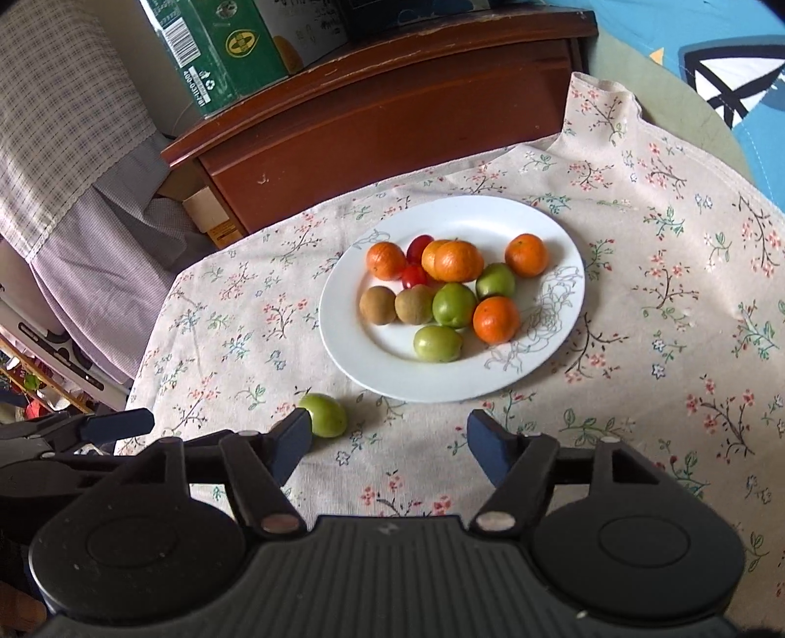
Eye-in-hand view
Would the gripper need to open wider for the brown kiwi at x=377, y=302 than for the white plate at x=377, y=357?
a) no
b) yes
Answer: a)
If a list named the brown kiwi as the compact one and the white plate at x=377, y=357 as the bulky one, would the list contain an error?
a) no
b) yes
Answer: a)
To help a person at the camera spot the brown kiwi, should I tell them it's right or left of the green plum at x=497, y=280?
a) right
b) left
Answer: b)
If a person looks straight into the lens, is the brown kiwi on their right side relative to the green plum?
a) no
b) yes
Answer: b)
